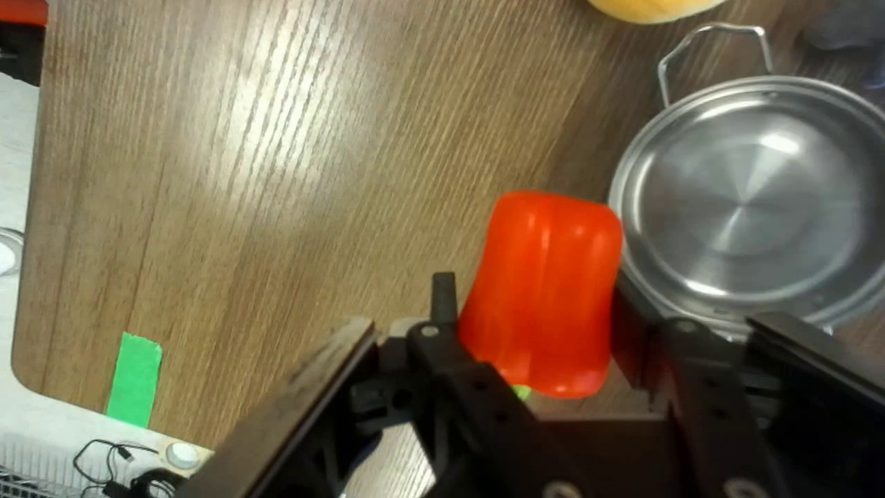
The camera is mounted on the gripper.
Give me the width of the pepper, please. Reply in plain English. About 42 mm across.
